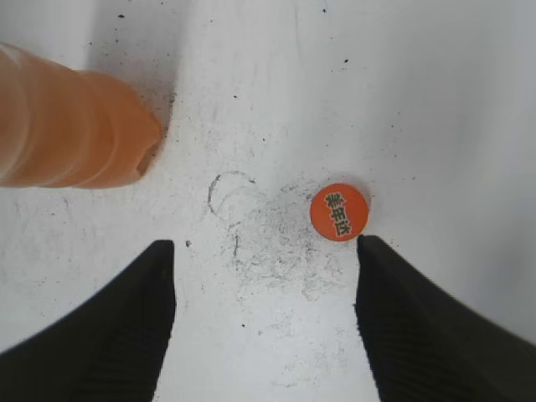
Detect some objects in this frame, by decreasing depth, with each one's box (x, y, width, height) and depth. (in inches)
- red round bottle cap: [310, 183, 58, 58]; 8.1 in
- orange plastic bottle: [0, 44, 162, 144]; 6.0 in

